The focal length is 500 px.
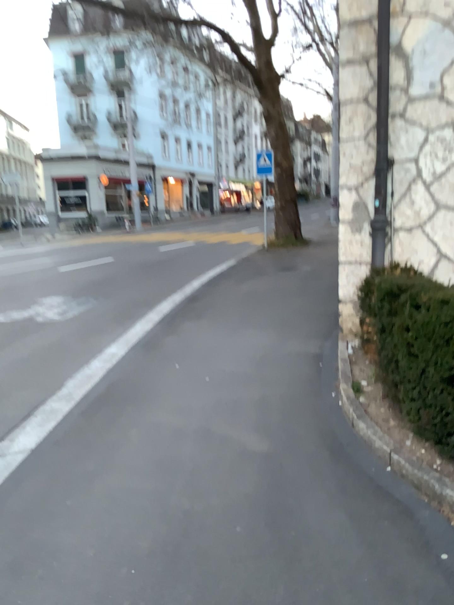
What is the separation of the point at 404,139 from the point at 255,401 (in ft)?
8.70

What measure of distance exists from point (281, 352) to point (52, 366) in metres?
2.27

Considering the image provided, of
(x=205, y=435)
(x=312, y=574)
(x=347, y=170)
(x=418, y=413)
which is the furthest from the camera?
(x=347, y=170)

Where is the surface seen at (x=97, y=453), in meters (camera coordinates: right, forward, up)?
(-0.79, 3.05, -0.97)

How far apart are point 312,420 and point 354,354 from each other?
3.10ft

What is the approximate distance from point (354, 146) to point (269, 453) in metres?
2.90

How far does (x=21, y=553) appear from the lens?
222 centimetres

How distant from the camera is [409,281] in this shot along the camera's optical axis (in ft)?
9.90

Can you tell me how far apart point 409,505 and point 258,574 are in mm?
792

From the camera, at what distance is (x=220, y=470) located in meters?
2.75

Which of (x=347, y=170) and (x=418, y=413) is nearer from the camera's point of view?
(x=418, y=413)

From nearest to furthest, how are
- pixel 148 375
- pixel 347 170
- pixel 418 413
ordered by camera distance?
1. pixel 418 413
2. pixel 148 375
3. pixel 347 170

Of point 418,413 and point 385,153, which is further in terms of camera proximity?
point 385,153

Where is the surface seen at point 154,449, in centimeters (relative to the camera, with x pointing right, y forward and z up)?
(-44, 305, -94)

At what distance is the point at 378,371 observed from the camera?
3.47m

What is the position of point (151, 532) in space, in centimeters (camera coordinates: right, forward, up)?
(-34, 228, -108)

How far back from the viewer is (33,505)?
257 centimetres

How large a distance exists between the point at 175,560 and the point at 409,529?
1.01 meters

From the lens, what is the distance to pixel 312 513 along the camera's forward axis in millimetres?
2303

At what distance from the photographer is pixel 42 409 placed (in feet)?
12.8

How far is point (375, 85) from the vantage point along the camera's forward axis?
4.32m

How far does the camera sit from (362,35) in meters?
4.29

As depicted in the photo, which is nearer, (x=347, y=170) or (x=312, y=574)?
(x=312, y=574)
